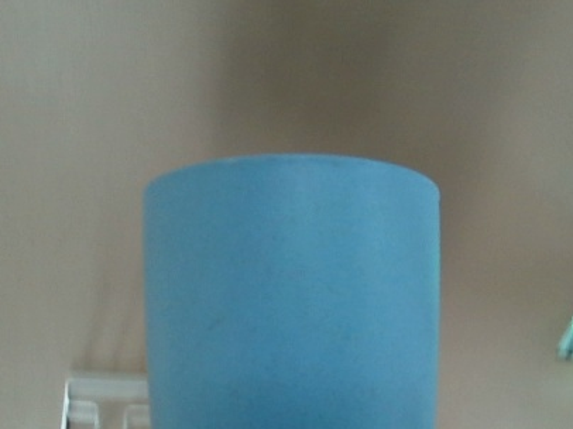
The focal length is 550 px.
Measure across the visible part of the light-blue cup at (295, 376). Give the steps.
Actual size ≈ 6.3 cm
Edges: (150, 376), (435, 376)
Size in the image = 435 - 150 = 285 px
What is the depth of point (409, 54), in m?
0.413
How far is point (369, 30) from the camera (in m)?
0.396
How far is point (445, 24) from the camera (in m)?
0.410
